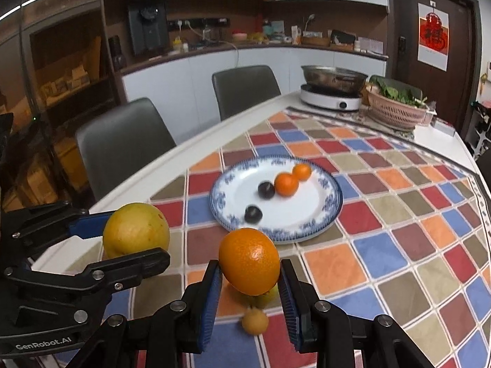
1. Panning a tight window horizontally from the yellow-green fruit at (138, 226) toward the orange at (249, 258): is that a pan to the left or right?
Right
2. Sorting the orange at (249, 258) and the yellow-green fruit at (138, 226) by pixel x in descending order, which comes first, the orange at (249, 258) or the yellow-green fruit at (138, 226)?
The orange
